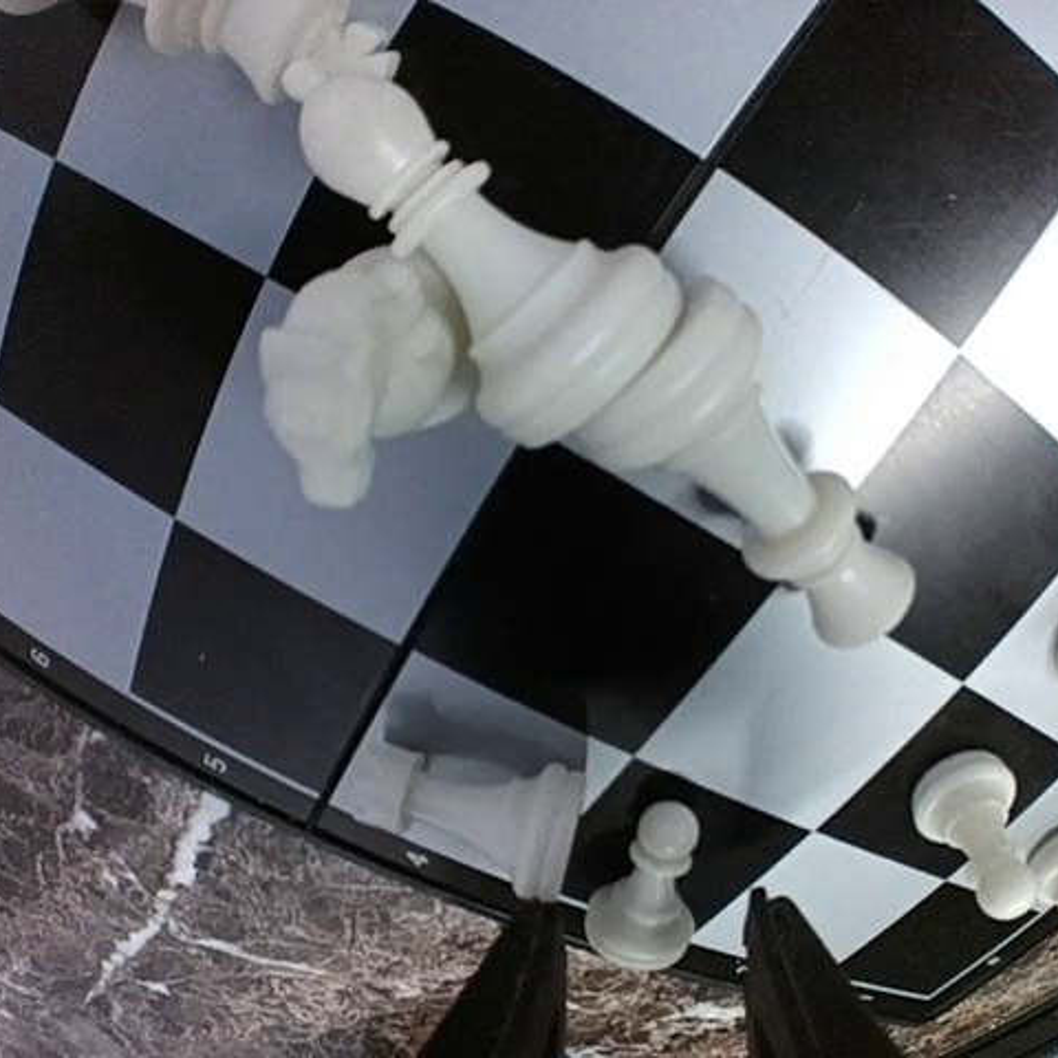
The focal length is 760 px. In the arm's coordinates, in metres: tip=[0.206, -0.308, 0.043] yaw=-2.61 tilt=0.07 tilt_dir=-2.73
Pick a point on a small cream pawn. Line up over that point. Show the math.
Small cream pawn: at (962, 799)
Where the gripper would land: (655, 926)
Offset right in the picture ≈ 0.045 m
Offset up in the picture ≈ 0.012 m
Picture right, in the arm's axes = (cos(yaw), sin(yaw)) = (cos(-2.61), sin(-2.61)) = (-0.862, -0.507)
Picture up, in the arm's axes = (-sin(yaw), cos(yaw)) = (0.507, -0.862)
Move = offset right * picture right + offset up * picture up = 0.045 * (-0.862, -0.507) + 0.012 * (0.507, -0.862) = (-0.033, -0.033) m
Target = tip + move = (0.206, -0.308) + (-0.033, -0.033) = (0.173, -0.341) m
Distance to move = sqrt((-0.033)^2 + (-0.033)^2) = 0.047 m
Lined up to begin with (within 0.02 m)? 0.047 >= 0.02, so no
